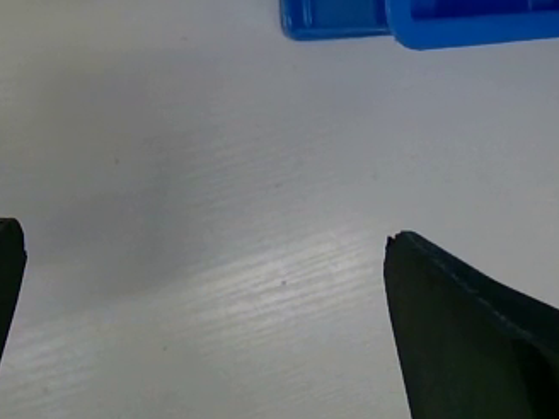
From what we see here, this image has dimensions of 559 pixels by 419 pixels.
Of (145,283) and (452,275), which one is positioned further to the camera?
(145,283)

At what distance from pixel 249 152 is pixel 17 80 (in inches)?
4.14

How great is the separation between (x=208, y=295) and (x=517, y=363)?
23.2 centimetres

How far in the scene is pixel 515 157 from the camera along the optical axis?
38.4cm

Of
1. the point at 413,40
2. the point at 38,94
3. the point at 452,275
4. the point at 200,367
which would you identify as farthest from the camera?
the point at 200,367

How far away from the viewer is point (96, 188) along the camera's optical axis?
0.889 ft

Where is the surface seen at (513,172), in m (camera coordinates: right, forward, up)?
(0.131, 0.386, 0.021)

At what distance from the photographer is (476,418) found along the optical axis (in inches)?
3.90

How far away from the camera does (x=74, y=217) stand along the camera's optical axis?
26.9 centimetres

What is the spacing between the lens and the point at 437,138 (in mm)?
353

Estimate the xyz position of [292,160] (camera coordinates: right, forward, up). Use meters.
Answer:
(0.006, 0.314, 0.023)

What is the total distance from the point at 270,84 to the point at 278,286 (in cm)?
9.7

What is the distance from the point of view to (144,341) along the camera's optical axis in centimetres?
29.6

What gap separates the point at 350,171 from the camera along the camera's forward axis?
0.331 meters

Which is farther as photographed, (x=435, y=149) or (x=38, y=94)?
(x=435, y=149)

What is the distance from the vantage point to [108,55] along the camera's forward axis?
262 mm

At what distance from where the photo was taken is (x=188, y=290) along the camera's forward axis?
11.88 inches

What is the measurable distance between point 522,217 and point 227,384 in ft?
0.644

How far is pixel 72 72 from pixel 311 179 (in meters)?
0.123

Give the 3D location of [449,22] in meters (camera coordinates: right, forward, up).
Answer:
(0.060, 0.239, 0.067)

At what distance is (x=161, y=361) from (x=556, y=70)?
0.884ft

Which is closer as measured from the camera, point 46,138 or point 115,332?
point 46,138

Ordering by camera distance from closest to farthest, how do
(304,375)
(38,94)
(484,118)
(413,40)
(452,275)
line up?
(452,275) → (413,40) → (38,94) → (304,375) → (484,118)
